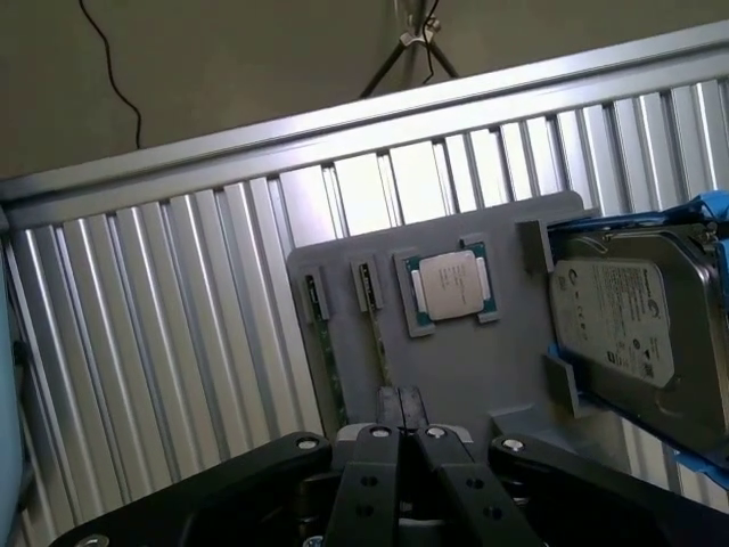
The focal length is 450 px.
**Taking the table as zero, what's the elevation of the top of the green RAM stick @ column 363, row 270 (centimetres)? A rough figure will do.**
4 centimeters

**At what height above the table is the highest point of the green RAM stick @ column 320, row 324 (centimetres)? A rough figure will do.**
3 centimeters

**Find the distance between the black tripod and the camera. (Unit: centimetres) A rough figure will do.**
78 centimeters

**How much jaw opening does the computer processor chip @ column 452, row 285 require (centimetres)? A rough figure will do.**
5 centimeters

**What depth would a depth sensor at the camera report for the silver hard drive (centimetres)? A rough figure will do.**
20 centimeters

